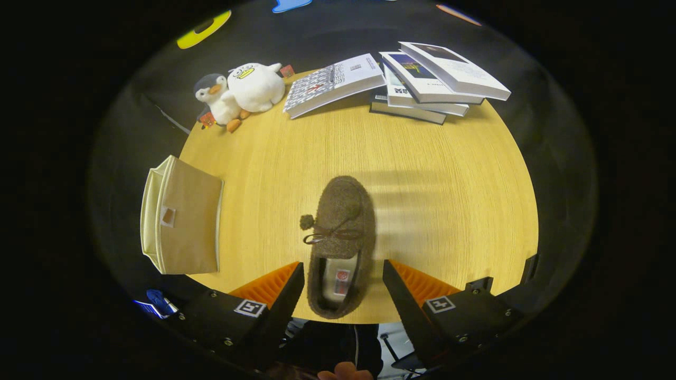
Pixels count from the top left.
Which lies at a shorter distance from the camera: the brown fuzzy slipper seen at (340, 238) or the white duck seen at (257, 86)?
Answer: The brown fuzzy slipper is nearer.
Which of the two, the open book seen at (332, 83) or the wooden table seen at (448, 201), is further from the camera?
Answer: Farther: the open book
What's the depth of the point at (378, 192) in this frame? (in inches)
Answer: I'd estimate 11.2 inches.
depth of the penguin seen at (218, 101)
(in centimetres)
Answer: Roughly 32.5 centimetres.
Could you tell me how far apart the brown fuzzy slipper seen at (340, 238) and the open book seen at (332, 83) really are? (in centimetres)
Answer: Looks like 36.3 centimetres.
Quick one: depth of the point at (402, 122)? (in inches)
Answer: Maybe 12.6 inches.
